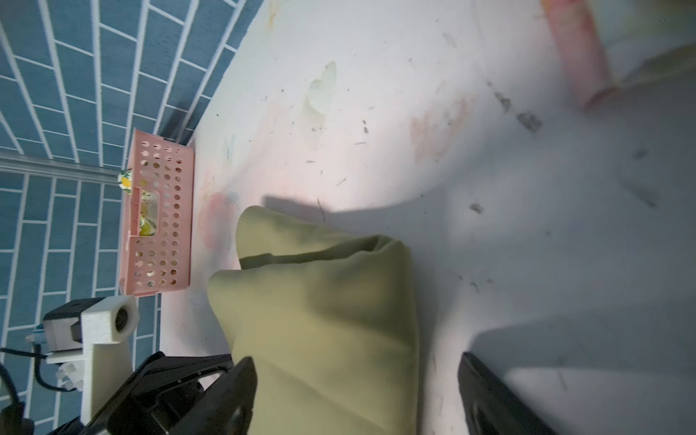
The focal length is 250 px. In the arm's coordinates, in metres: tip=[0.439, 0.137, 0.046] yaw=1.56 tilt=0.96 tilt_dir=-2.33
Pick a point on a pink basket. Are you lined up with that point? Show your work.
Pink basket: pixel (156, 257)
Where the gripper would land if lowered vertically: (402, 345)
Gap right in the picture ≈ -0.430 m
Gap up in the picture ≈ 0.042 m
Picture right, in the arm's axes = (cos(yaw), sin(yaw)) = (cos(1.56), sin(1.56)) = (0.011, 1.000)
Picture up, in the arm's axes = (-sin(yaw), cos(yaw)) = (-1.000, 0.011)
Move = gap right · picture right + gap up · picture up = -0.430 · (0.011, 1.000) + 0.042 · (-1.000, 0.011) = (-0.047, -0.430) m
New position = tip + move = (0.439, 0.137) + (-0.047, -0.430) = (0.392, -0.293) m
Length of the move = √((-0.047)² + (-0.430)²) = 0.433 m
Lined up (within 0.02 m)? 0.433 ≥ 0.02, so no
